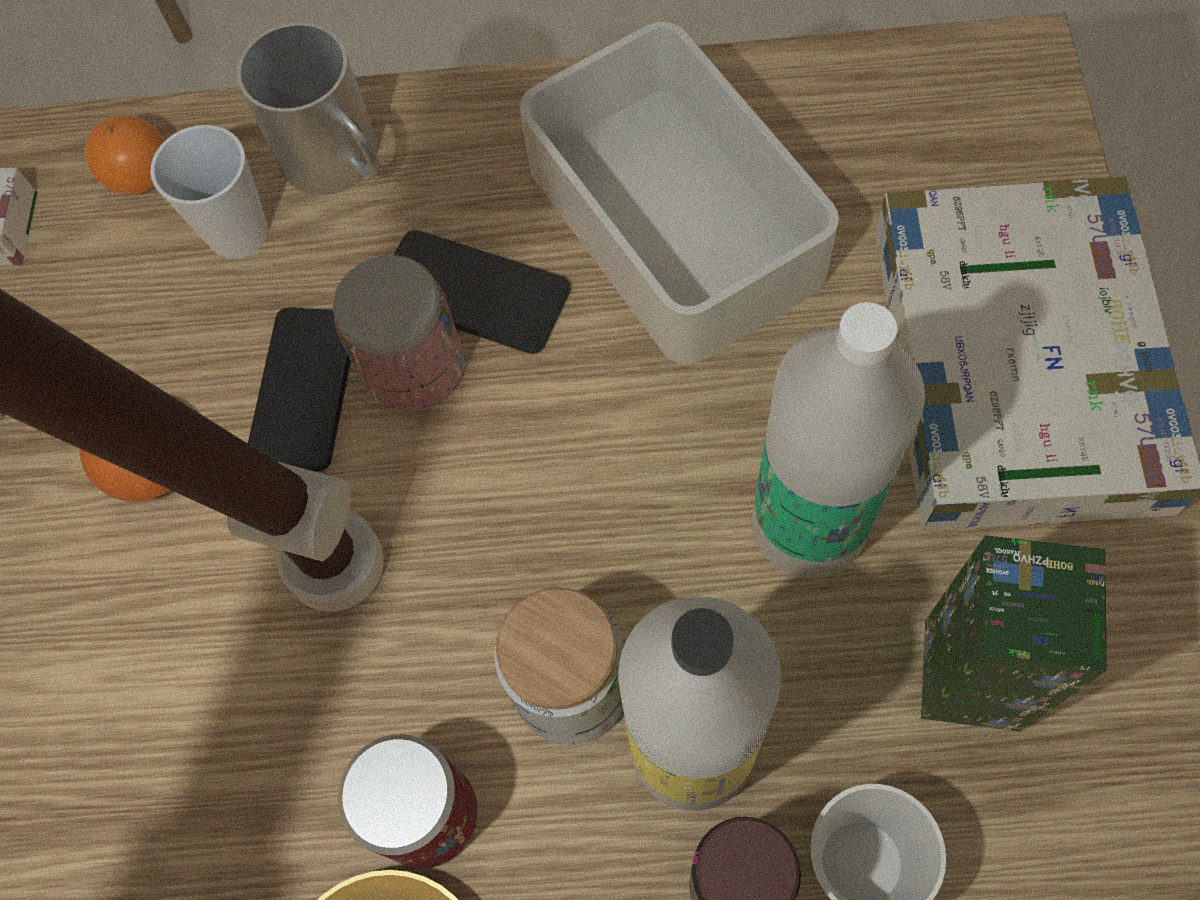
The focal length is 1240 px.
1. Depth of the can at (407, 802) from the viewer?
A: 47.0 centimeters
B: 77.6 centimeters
B
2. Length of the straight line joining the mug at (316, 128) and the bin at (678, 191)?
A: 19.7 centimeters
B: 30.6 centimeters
B
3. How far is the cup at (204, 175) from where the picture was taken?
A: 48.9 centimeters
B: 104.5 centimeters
B
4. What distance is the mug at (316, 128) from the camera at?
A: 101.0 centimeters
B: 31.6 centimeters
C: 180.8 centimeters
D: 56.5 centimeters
A
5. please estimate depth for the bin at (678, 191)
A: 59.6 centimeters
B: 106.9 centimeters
B
